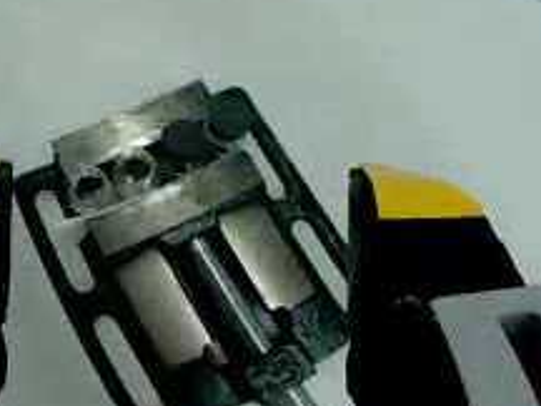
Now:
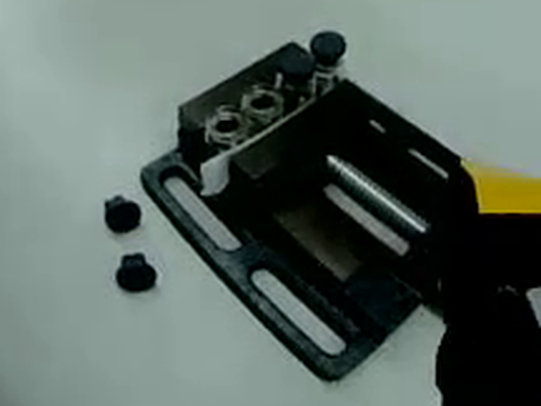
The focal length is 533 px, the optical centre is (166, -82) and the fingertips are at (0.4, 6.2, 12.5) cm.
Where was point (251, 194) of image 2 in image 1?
[103, 261]
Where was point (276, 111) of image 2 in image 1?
[148, 181]
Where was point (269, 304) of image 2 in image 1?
[104, 353]
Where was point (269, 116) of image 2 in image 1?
[138, 186]
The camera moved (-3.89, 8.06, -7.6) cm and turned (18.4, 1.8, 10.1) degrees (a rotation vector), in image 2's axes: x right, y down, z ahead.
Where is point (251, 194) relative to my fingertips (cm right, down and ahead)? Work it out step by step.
Same point in image 1: (103, 261)
Lens distortion: too large to triangulate
Depth ≈ 21.4 cm
Right of the camera ≈ 3.8 cm
Down from the camera ≈ 12.3 cm
From the fingertips = (right, down, depth) - fingertips = (3.8, 12.3, 21.4) - (0.4, 6.2, 12.5) = (3.4, 6.1, 8.9) cm
If I closed now, would that point be between the fingertips? no
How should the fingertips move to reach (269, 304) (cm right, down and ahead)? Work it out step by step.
Same point in image 1: (104, 353)
Lens distortion: too large to triangulate
Depth ≈ 18.7 cm
Right of the camera ≈ 4.5 cm
Down from the camera ≈ 17.0 cm
From the fingertips = (right, down, depth) - fingertips = (4.5, 17.0, 18.7) - (0.4, 6.2, 12.5) = (4.1, 10.8, 6.2) cm
If I closed now, would that point be between the fingertips? no
